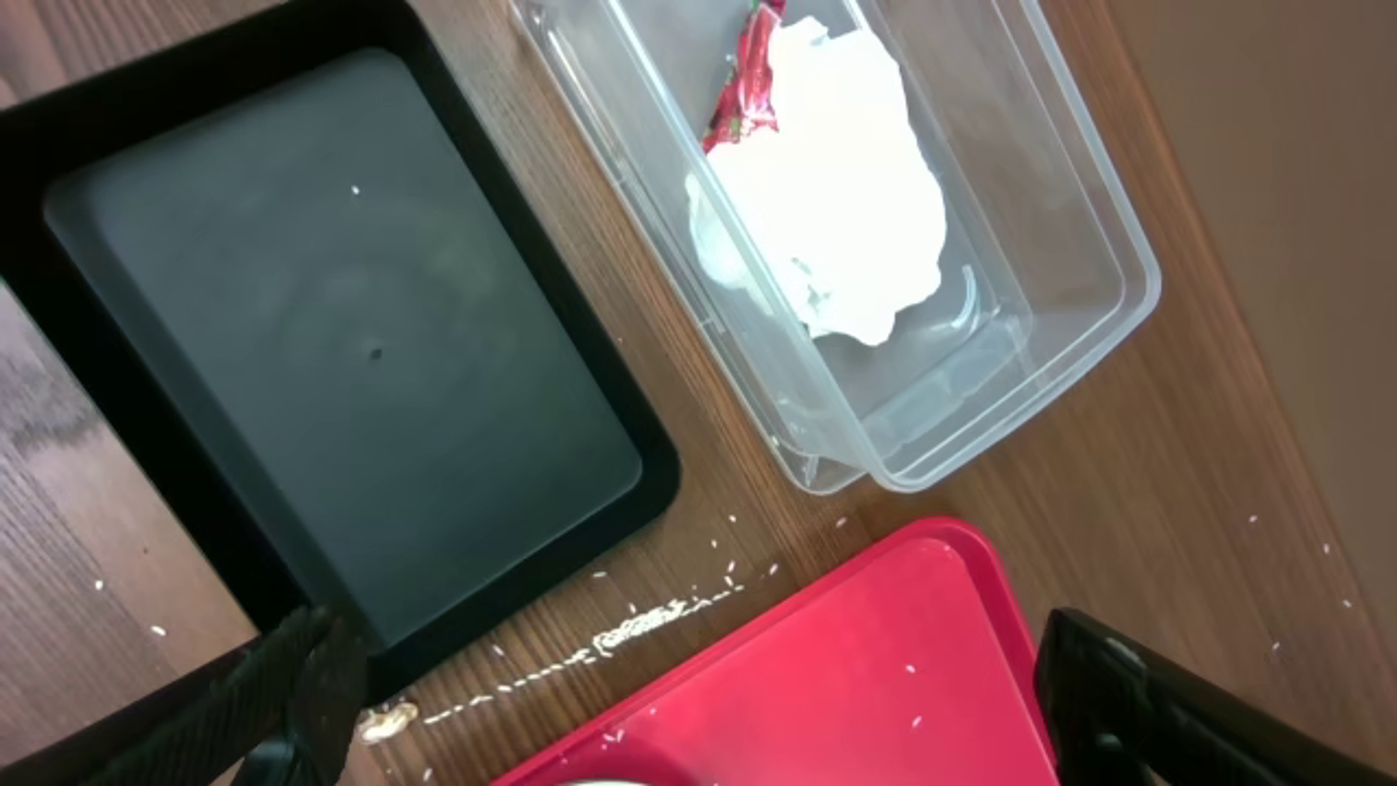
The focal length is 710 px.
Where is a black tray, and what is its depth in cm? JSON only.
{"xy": [284, 271], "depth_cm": 32.1}
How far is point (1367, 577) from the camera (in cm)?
53.4
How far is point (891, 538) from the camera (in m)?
0.405
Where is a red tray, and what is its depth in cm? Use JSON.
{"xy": [865, 688], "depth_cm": 40.5}
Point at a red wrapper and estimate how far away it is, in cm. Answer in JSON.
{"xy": [745, 112], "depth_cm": 36.1}
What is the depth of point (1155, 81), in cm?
47.9
